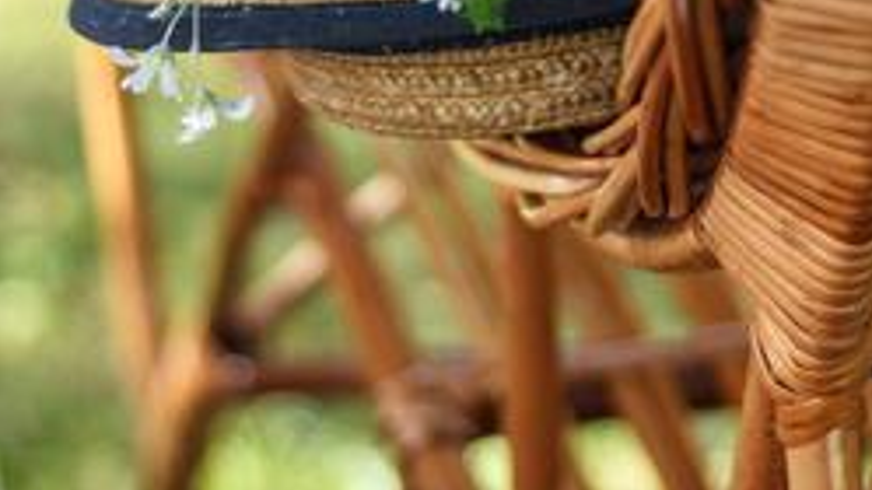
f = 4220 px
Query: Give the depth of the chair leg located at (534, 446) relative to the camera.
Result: The chair leg located at (534, 446) sits about 2.15 m away.
